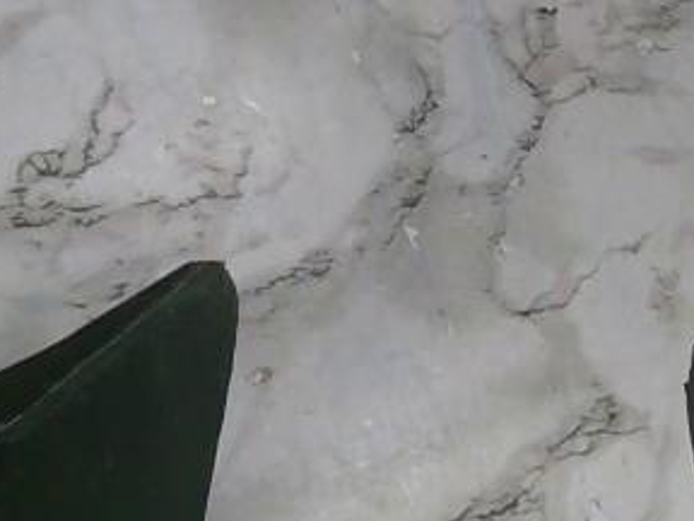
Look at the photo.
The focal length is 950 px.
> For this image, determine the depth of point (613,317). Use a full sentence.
Seen from the camera, point (613,317) lies at a depth of 26.2 cm.
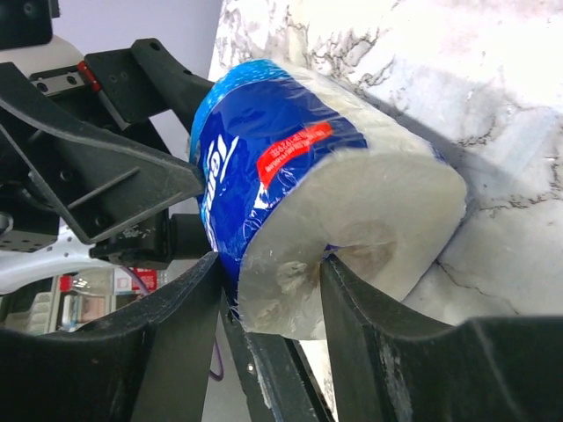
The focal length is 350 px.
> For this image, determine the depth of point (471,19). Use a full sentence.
Seen from the camera, point (471,19) lies at a depth of 15.6 cm.
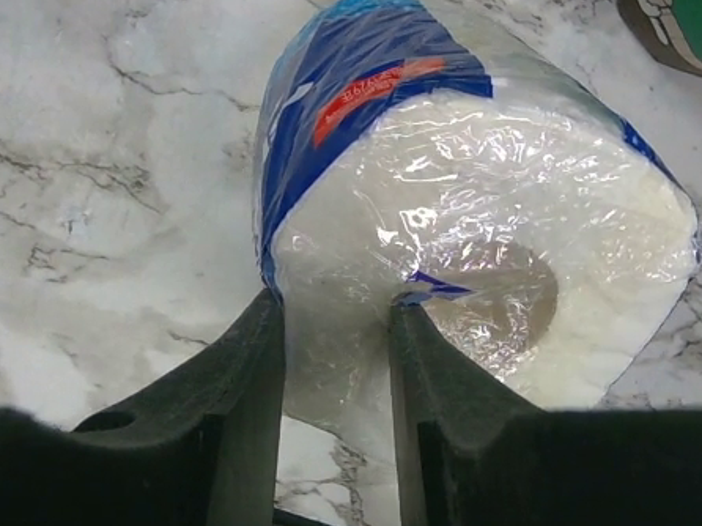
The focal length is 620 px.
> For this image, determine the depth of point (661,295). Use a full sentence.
Seen from the camera, point (661,295) lies at a depth of 14.5 cm.
